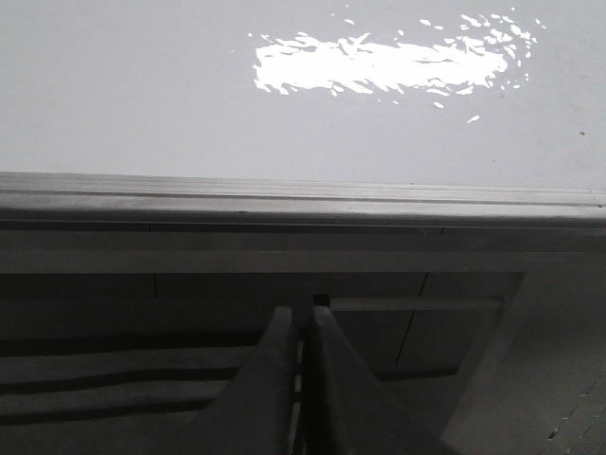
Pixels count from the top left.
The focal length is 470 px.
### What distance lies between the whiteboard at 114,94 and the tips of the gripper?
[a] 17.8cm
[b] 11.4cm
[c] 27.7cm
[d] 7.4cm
[a]

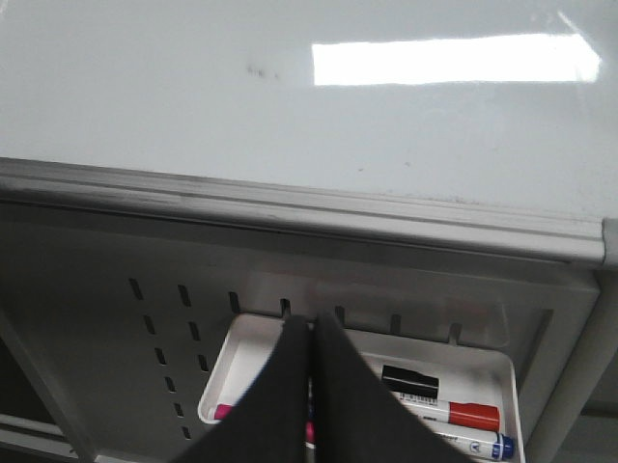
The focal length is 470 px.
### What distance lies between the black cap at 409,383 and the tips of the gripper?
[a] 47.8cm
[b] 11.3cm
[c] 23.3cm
[c]

